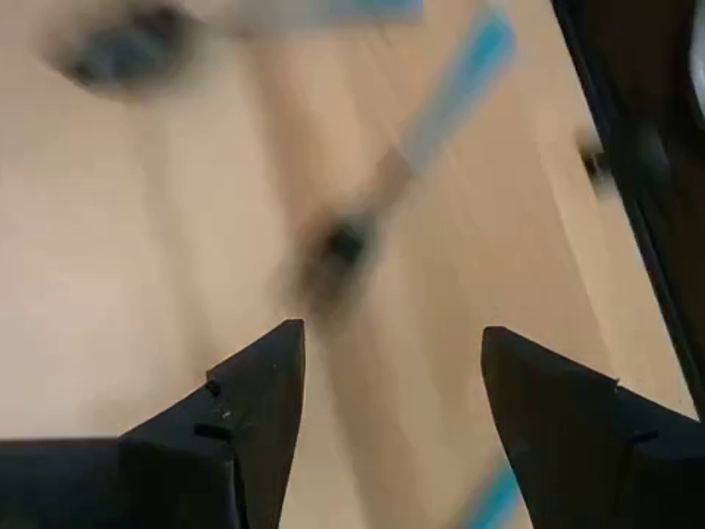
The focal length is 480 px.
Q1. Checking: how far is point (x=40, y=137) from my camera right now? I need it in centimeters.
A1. 17.6

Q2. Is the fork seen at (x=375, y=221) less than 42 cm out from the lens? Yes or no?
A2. yes

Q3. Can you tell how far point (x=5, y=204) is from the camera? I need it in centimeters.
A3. 16.8

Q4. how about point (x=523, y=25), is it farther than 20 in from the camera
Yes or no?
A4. no

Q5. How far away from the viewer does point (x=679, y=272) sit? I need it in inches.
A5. 10.0

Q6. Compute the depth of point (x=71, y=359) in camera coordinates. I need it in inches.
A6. 6.4

